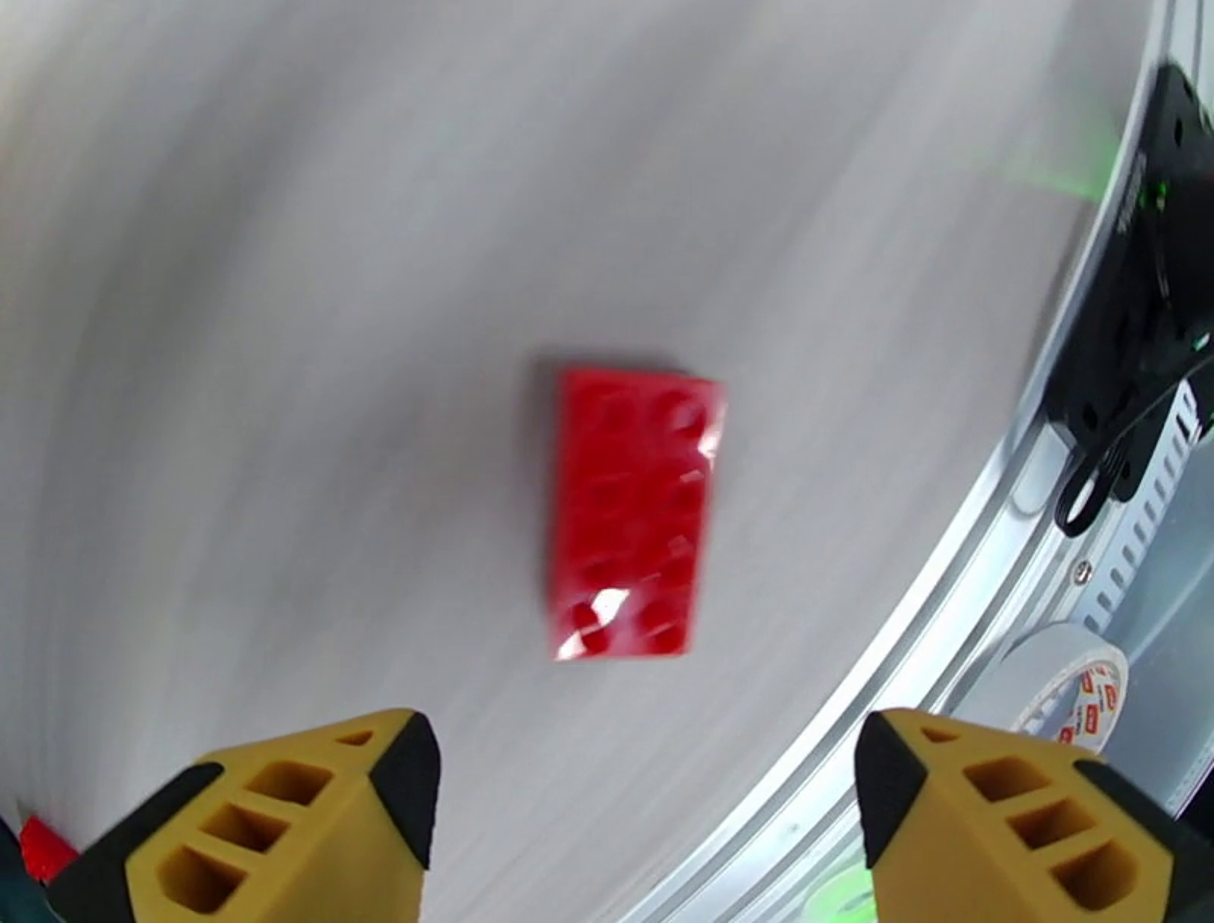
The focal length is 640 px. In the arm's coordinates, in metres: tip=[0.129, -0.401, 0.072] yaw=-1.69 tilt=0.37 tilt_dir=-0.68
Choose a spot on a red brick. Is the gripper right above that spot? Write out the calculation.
Red brick: pixel (632, 516)
Going straight down, the gripper lands at: (599, 647)
Error right in the picture: about 0.007 m
Error up in the picture: about 0.028 m
Picture right, in the arm's axes = (cos(yaw), sin(yaw)) = (cos(-1.69), sin(-1.69)) = (-0.119, -0.993)
Picture up, in the arm's axes = (-sin(yaw), cos(yaw)) = (0.993, -0.119)
Move = error right * picture right + error up * picture up = 0.007 * (-0.119, -0.993) + 0.028 * (0.993, -0.119) = (0.027, -0.010) m
Target = tip + move = (0.129, -0.401) + (0.027, -0.010) = (0.156, -0.411) m
Distance to move = sqrt(0.027^2 + (-0.010)^2) = 0.029 m
Lined up (within 0.02 m)? 0.029 >= 0.02, so no
